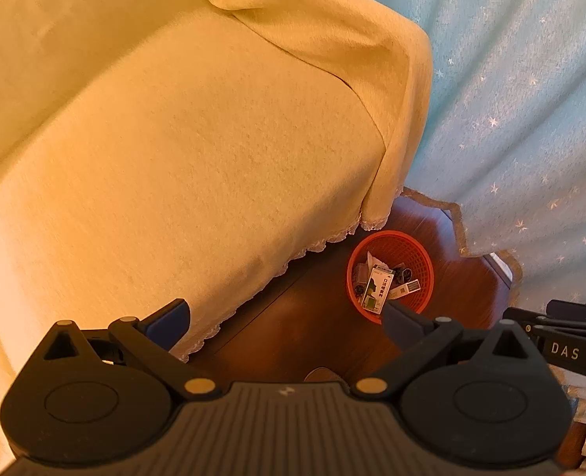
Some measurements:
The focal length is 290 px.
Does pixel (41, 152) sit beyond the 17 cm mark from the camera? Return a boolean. True
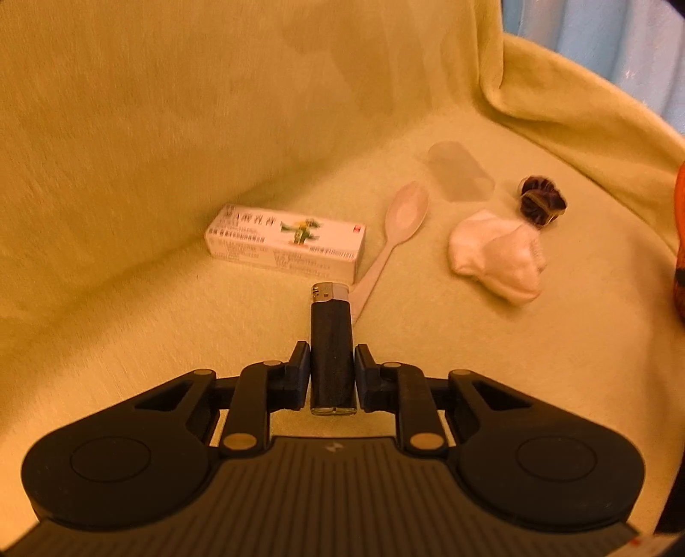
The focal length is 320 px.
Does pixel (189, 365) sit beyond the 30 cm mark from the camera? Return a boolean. False
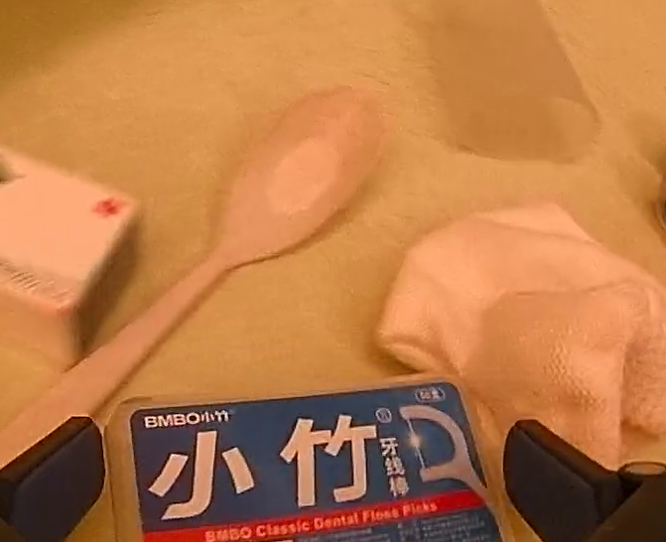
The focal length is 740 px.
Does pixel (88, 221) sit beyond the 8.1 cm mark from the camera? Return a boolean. True
